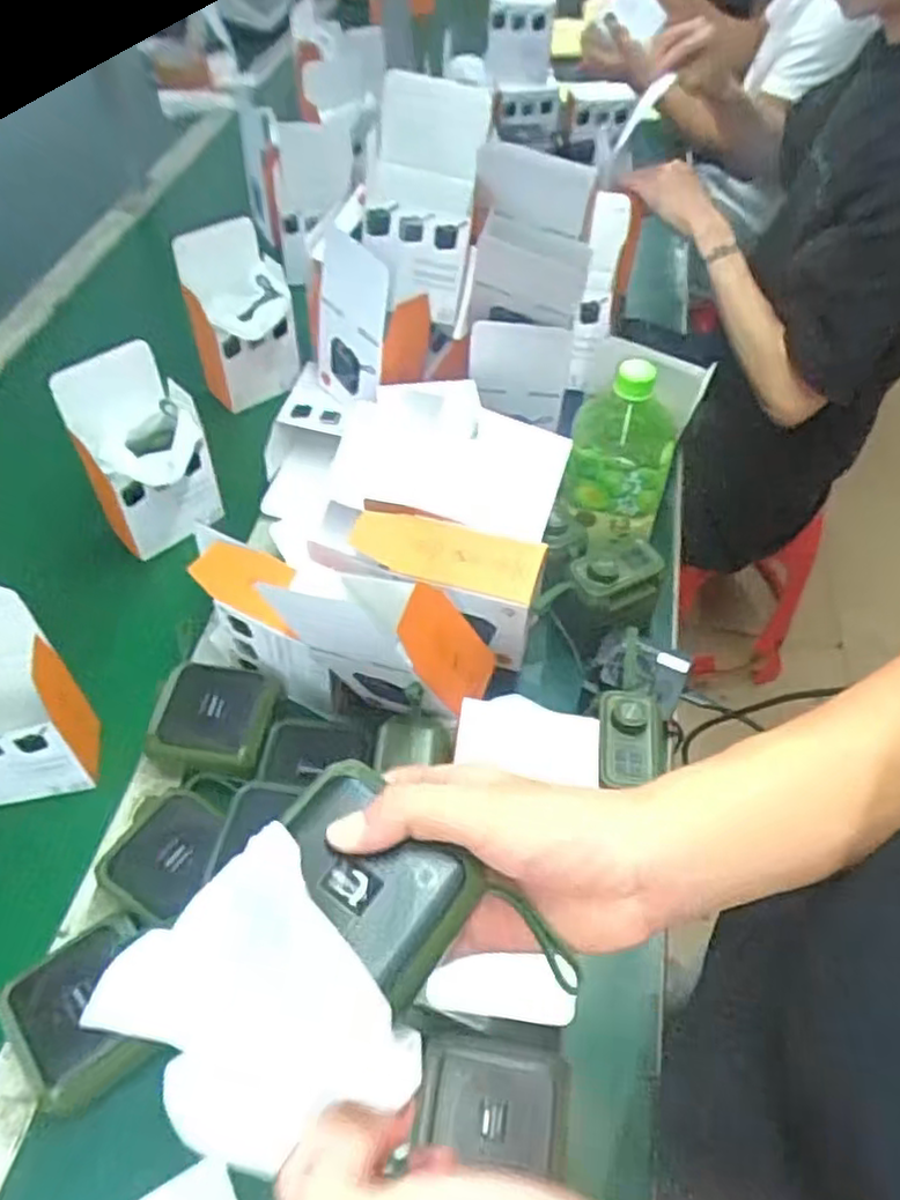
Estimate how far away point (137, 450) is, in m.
0.703
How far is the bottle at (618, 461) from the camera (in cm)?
70.0
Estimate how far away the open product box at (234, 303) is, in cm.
90.1
